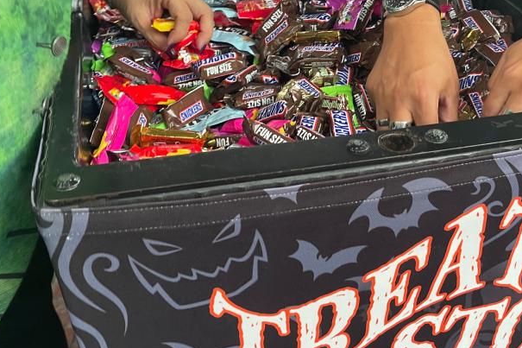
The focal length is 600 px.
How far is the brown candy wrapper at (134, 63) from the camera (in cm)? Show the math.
Edge pixels: (114, 49), (157, 83)
Physical size ≈ 9.6 cm
Size in pixels = √((157 − 114)² + (83 − 49)²) = 55 px
Distance from the camera = focal length × physical size / size in pixels = 600 × 9.6 / 55 = 104.7 cm
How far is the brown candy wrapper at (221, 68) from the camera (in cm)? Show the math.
Edge pixels: (197, 71), (245, 58)
Physical size ≈ 8.9 cm
Size in pixels = √((245 − 197)² + (71 − 58)²) = 50 px
Distance from the camera = focal length × physical size / size in pixels = 600 × 8.9 / 50 = 106.8 cm
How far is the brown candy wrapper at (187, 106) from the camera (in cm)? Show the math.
Edge pixels: (164, 120), (209, 90)
Physical size ≈ 8.5 cm
Size in pixels = √((209 − 164)² + (120 − 90)²) = 54 px
Distance from the camera = focal length × physical size / size in pixels = 600 × 8.5 / 54 = 94.4 cm
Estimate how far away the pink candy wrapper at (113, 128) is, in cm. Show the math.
Edge pixels: (129, 97), (102, 163)
Physical size ≈ 10.5 cm
Size in pixels = √((129 − 102)² + (163 − 97)²) = 71 px
Distance from the camera = focal length × physical size / size in pixels = 600 × 10.5 / 71 = 88.7 cm
